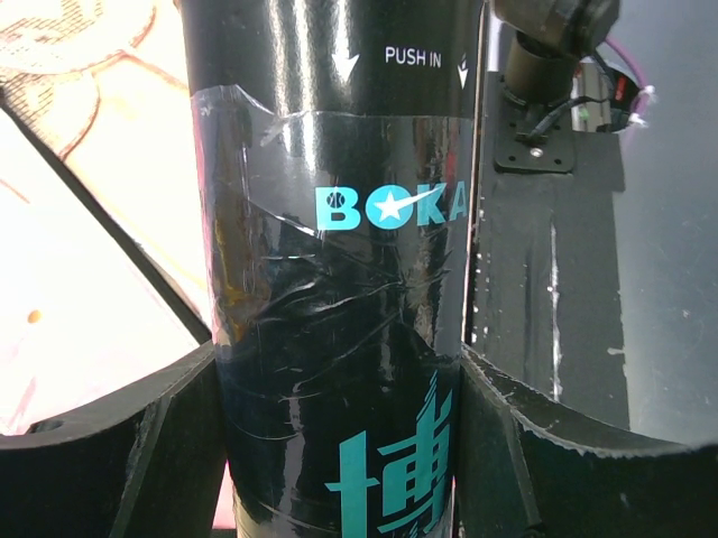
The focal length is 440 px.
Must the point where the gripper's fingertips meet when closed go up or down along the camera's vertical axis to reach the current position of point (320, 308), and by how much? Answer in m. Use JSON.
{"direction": "up", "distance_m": 0.018}

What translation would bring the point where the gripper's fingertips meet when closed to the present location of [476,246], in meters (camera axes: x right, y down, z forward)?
(0.102, -0.047, 0.226)

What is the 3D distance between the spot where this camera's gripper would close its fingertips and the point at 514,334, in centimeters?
22.6

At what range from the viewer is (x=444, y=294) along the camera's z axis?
0.093m

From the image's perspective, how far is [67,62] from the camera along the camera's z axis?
50.1 centimetres

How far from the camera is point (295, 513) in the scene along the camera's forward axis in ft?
0.317

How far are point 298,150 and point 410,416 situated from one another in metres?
0.059

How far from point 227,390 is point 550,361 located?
0.930ft

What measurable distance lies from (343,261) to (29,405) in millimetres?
367

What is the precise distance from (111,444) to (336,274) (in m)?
0.045

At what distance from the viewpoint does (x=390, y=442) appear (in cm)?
9.3

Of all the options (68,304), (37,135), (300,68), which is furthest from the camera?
(37,135)

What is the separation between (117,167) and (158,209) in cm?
7.7

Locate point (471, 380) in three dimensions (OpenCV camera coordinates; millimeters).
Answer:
(25, 26, 104)

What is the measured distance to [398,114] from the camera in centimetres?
7.7

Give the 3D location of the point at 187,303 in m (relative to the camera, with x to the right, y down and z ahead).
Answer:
(-0.150, 0.026, 0.366)

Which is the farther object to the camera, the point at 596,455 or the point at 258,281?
the point at 258,281

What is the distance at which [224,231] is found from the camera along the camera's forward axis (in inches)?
3.39

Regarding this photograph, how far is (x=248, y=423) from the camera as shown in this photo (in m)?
0.096

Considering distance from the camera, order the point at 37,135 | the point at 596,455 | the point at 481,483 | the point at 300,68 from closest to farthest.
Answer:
1. the point at 596,455
2. the point at 300,68
3. the point at 481,483
4. the point at 37,135

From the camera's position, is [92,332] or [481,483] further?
[92,332]

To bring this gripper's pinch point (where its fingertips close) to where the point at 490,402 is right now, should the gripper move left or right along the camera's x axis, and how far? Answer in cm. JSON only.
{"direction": "right", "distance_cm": 3.4}

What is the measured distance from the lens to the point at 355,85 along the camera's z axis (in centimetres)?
7.4

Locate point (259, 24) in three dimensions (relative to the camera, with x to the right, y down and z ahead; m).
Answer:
(-0.018, -0.041, 0.072)

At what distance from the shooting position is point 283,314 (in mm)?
85

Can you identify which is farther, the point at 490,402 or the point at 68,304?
the point at 68,304
